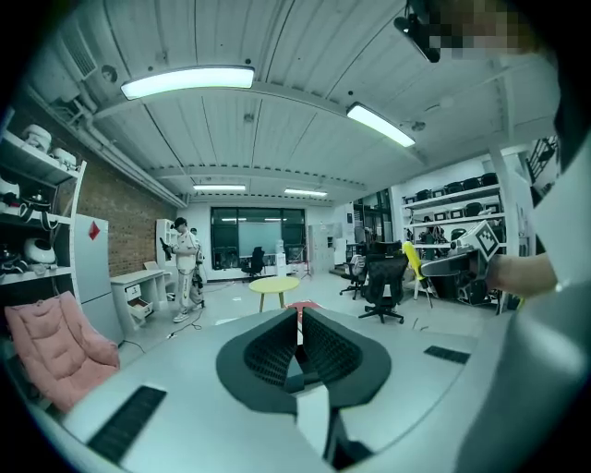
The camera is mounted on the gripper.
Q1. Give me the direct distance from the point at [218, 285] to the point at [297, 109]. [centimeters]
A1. 480.1

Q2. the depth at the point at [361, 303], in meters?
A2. 2.425

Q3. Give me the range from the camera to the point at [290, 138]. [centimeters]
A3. 205.2

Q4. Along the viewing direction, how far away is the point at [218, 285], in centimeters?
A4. 398.3

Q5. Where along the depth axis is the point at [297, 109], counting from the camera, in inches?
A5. 57.6

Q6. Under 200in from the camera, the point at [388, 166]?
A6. yes

